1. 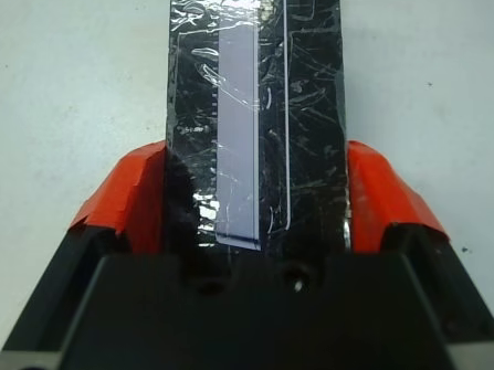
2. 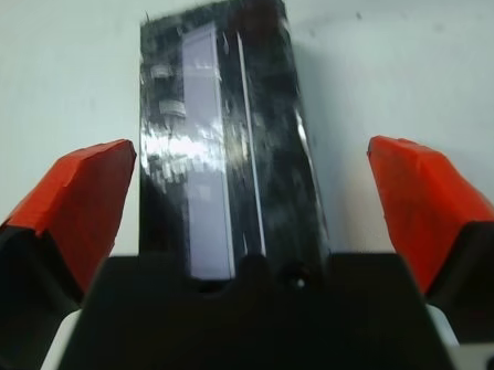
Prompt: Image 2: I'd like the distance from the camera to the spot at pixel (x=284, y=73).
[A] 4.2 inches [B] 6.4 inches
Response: A

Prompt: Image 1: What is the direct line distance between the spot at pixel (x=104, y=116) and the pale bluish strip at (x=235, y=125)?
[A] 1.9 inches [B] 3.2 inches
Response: B

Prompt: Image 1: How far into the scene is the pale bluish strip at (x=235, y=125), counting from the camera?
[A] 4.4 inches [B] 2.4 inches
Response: A

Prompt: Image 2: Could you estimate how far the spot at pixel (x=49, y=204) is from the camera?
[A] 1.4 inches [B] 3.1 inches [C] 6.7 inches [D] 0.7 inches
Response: B

